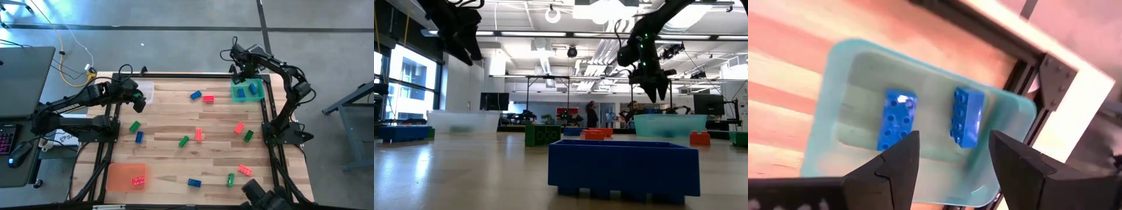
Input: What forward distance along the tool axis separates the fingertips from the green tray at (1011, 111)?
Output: Approx. 10.7 cm
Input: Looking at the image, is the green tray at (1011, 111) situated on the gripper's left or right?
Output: Right
